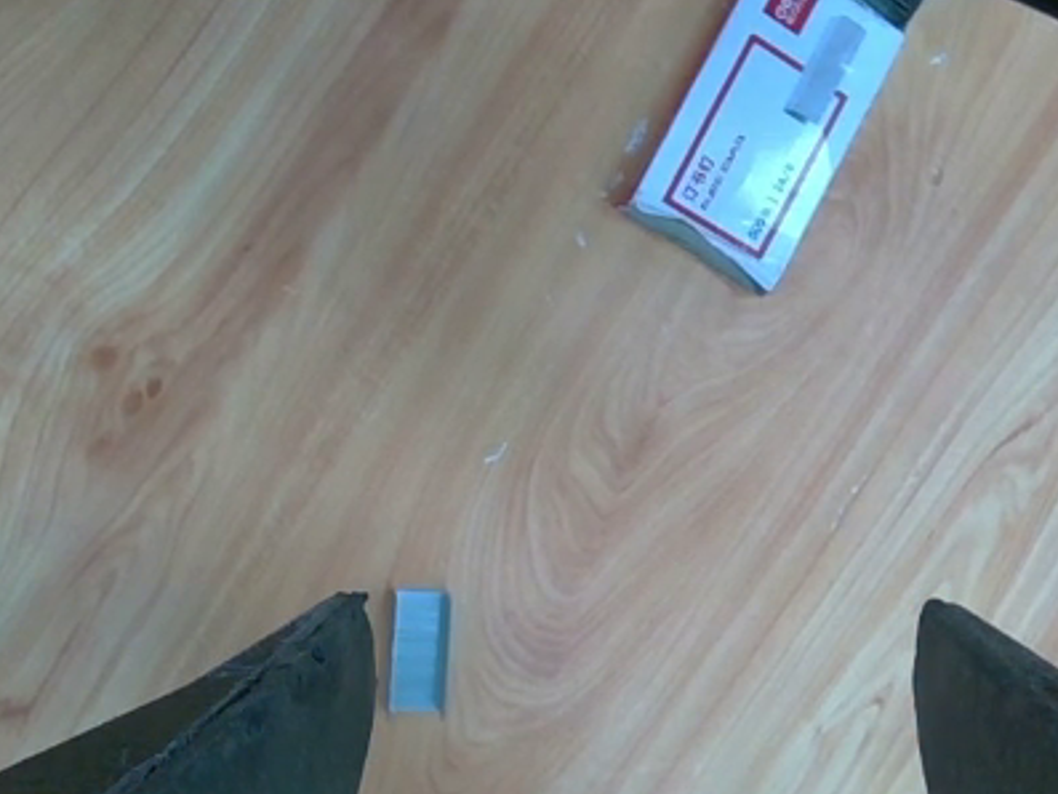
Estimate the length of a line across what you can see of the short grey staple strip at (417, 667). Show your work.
True size ~ 2.9 cm
Edge pixels: (415, 713), (422, 588)
Size in pixels = sqrt((422 - 415)**2 + (713 - 588)**2) = 125 px
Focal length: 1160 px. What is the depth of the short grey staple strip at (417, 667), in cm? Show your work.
Depth = focal length * true size / size in pixels = 1160 * 2.9 / 125 = 26.9 cm
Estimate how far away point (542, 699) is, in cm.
27.5
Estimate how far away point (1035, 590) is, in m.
0.306
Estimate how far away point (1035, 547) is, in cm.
30.4
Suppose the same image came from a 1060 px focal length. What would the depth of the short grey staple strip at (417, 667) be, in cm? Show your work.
Depth = focal length * true size / size in pixels = 1060 * 2.9 / 125 = 24.6 cm
